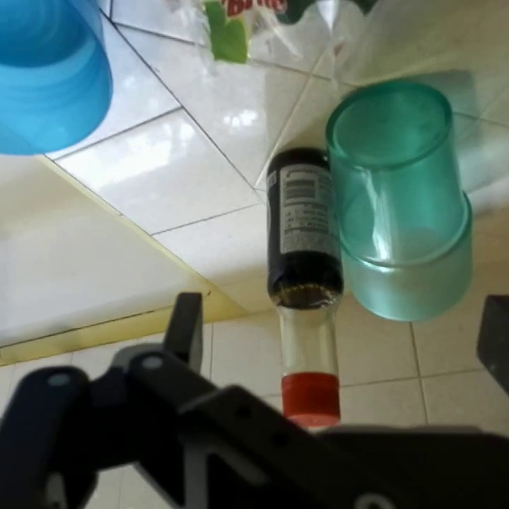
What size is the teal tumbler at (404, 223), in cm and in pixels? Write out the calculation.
Real span ≈ 15.0 cm
Endpoints: (387, 82), (417, 320)
Apparent span = √((417 - 387)² + (320 - 82)²) = 240 px
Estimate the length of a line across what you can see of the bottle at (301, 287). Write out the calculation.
Real span ≈ 4.3 cm
Endpoints: (267, 287), (343, 287)
Apparent span = 343 - 267 = 76 px
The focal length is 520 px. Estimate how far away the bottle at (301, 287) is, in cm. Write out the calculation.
Distance = focal length × real span / apparent span = 520 × 4.3 / 76 = 29.4 cm
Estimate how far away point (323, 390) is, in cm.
28.1
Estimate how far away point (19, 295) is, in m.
0.601
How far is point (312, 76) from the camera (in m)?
0.286
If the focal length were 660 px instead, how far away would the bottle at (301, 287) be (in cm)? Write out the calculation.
Distance = focal length × real span / apparent span = 660 × 4.3 / 76 = 37.3 cm
